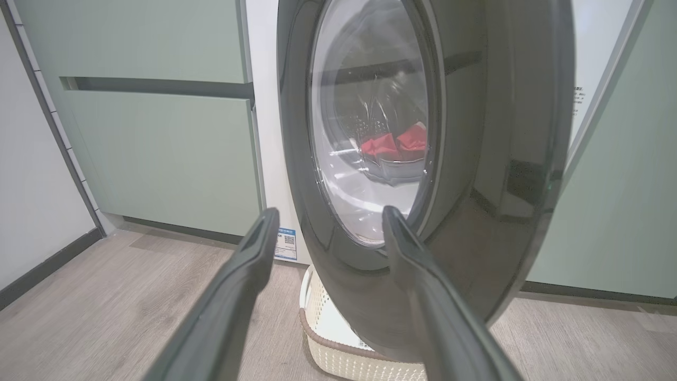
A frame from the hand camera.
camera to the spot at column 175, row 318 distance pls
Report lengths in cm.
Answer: Its depth is about 63.8 centimetres.
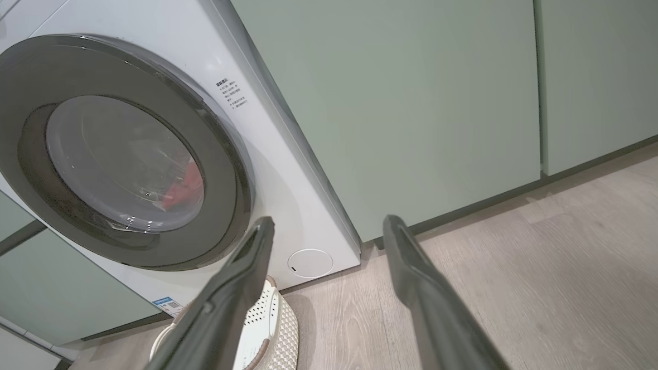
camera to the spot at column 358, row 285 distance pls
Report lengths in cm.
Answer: Its depth is about 70.7 centimetres.
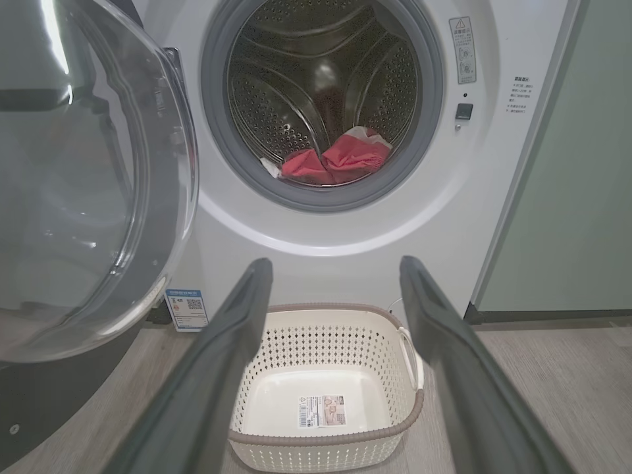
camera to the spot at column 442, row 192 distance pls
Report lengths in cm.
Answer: Its depth is about 53.9 centimetres.
